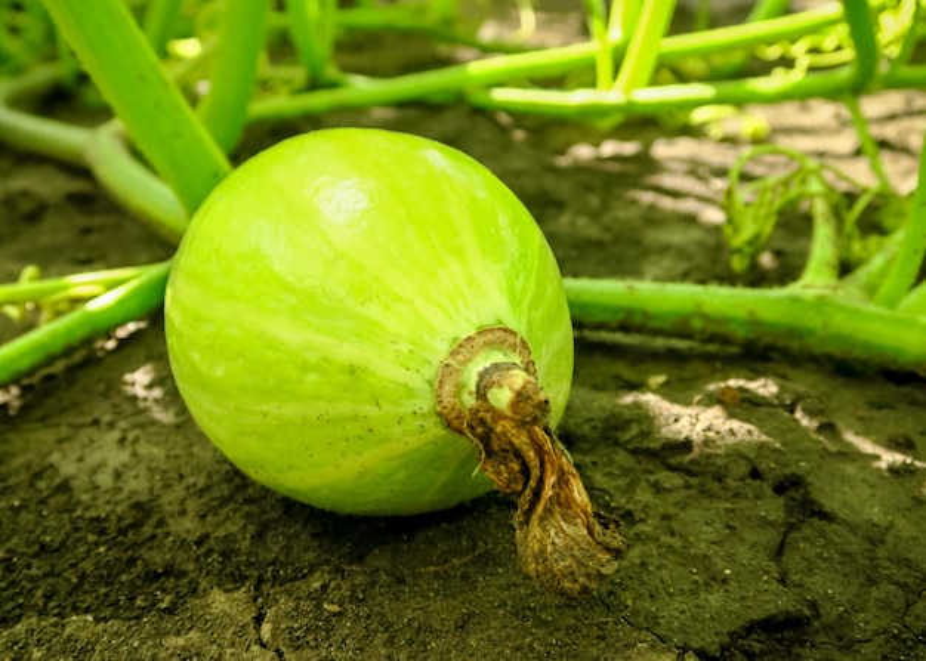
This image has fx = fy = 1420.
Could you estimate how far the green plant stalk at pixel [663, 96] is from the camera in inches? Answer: 22.2 inches
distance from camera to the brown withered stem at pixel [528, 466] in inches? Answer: 12.0 inches
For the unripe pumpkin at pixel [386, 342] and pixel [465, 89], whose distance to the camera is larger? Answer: Pixel [465, 89]
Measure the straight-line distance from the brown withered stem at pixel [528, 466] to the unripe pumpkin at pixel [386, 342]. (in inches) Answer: 1.8 inches
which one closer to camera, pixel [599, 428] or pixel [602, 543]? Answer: Pixel [602, 543]
